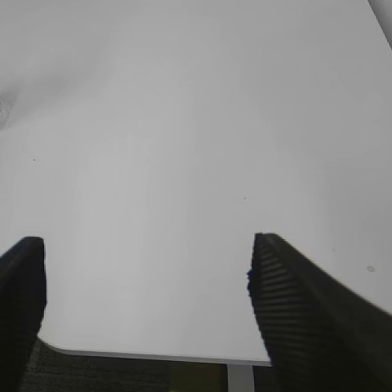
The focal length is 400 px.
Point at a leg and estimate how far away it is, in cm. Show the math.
Pixel: (238, 378)
Opposite edges: (228, 378), (253, 378)
Apparent size = 253 - 228 = 25 px
True size ~ 2.3 cm
Depth = focal length * true size / apparent size = 400 * 2.3 / 25 = 36.8 cm
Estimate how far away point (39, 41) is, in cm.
55.7
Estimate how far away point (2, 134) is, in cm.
45.6
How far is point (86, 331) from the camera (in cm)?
33.1
